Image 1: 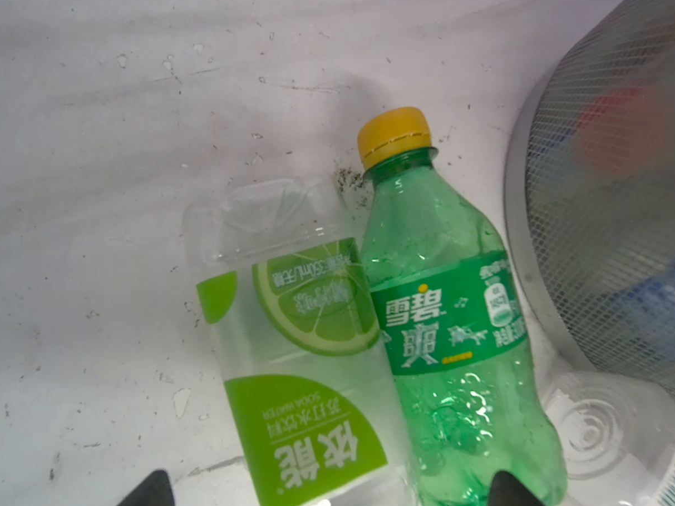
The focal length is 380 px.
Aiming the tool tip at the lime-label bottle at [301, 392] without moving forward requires 0.4 inches to the left and 0.2 inches up.
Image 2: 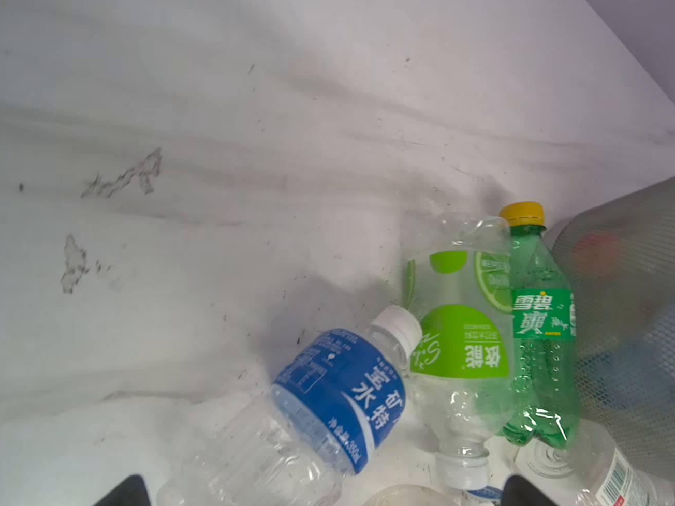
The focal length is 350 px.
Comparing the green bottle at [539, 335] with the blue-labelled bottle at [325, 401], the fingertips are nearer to the blue-labelled bottle.
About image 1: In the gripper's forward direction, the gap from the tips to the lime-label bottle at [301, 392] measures 1.2 inches.
